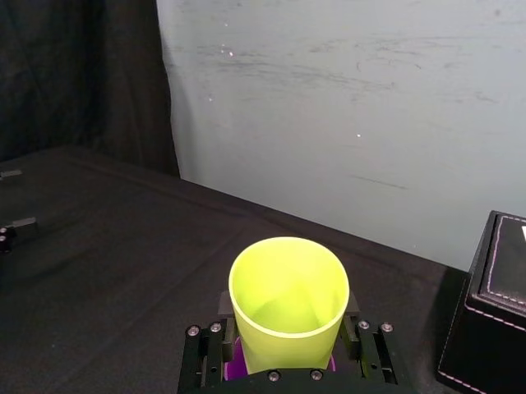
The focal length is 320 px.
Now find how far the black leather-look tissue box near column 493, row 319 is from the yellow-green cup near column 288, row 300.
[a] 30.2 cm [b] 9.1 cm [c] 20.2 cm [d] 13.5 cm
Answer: d
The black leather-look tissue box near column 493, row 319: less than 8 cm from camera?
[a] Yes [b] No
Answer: b
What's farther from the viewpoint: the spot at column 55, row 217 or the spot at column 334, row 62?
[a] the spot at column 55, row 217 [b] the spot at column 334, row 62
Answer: b
